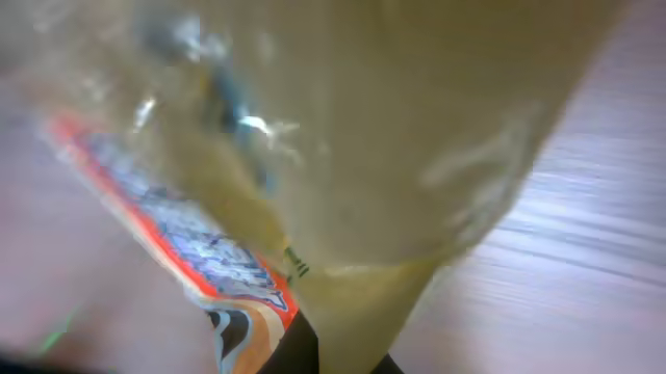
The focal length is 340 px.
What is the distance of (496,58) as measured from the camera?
90 mm

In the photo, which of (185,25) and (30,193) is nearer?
(185,25)

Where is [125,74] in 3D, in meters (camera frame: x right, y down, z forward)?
(-0.073, -0.040, 0.119)

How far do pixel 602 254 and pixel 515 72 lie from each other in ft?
0.278

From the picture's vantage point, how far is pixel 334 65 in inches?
4.16

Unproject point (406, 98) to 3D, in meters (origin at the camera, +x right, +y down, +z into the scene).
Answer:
(0.024, -0.027, 0.105)

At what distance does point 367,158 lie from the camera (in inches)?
4.78

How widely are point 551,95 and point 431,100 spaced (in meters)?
0.032

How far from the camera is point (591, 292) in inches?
5.54

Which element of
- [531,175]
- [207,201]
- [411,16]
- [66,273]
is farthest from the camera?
[66,273]

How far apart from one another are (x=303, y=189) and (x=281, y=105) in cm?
3.6

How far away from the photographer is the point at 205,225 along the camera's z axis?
6.39 inches

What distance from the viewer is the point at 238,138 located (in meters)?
0.128

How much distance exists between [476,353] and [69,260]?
25.2cm

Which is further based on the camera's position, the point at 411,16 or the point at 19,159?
the point at 19,159

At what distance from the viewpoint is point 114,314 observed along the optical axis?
0.249 m

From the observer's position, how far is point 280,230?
15.1cm

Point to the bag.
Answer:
[239, 271]
